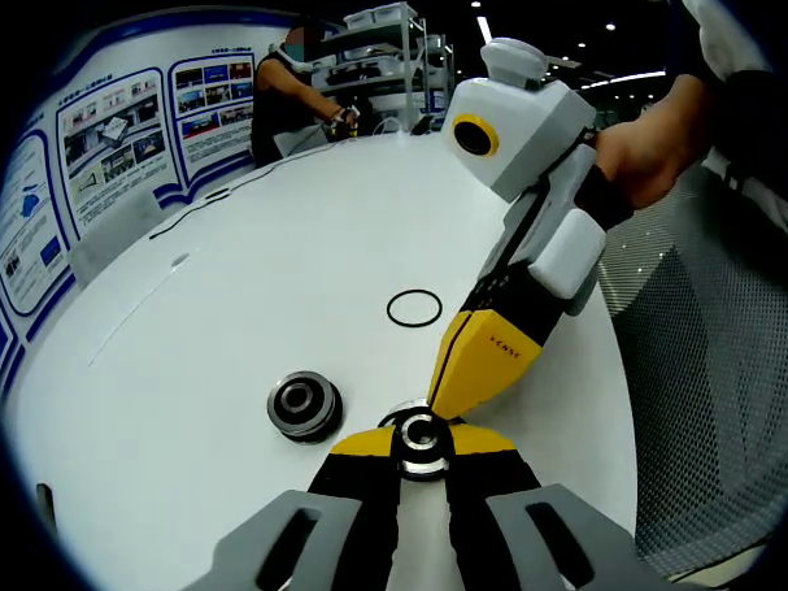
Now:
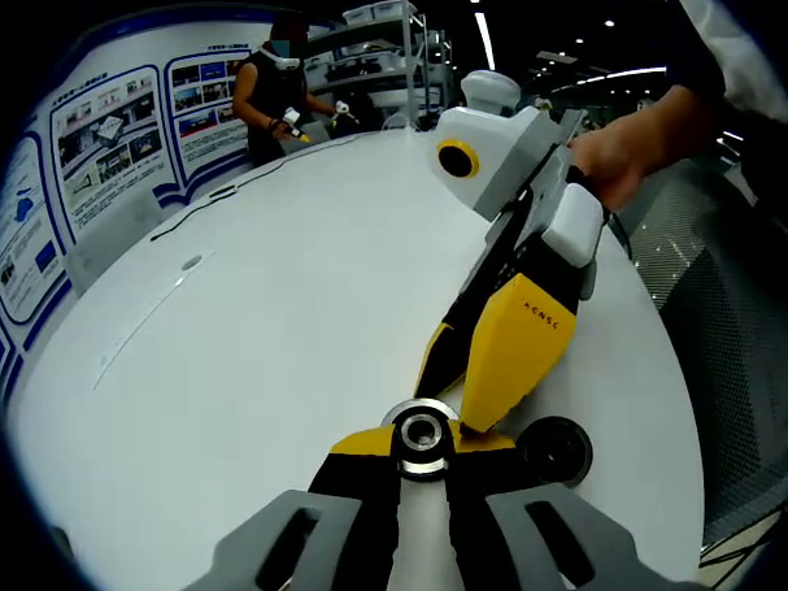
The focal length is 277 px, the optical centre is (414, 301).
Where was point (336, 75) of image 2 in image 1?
[337, 80]
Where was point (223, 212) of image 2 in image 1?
[221, 212]
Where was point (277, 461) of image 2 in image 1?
[211, 415]
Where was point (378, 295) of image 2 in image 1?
[318, 286]
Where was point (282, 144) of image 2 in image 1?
[279, 147]
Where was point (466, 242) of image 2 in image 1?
[411, 239]
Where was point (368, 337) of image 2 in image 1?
[299, 320]
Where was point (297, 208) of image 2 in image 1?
[277, 210]
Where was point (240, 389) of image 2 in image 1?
[198, 360]
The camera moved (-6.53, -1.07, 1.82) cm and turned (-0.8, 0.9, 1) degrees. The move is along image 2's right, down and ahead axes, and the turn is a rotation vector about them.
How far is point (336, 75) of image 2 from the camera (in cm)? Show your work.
In image 1: (337, 80)
Lens distortion: too large to triangulate
Depth ≈ 172.9 cm
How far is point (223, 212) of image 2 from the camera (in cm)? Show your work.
In image 1: (221, 212)
Lens distortion: too large to triangulate
Depth ≈ 50.5 cm
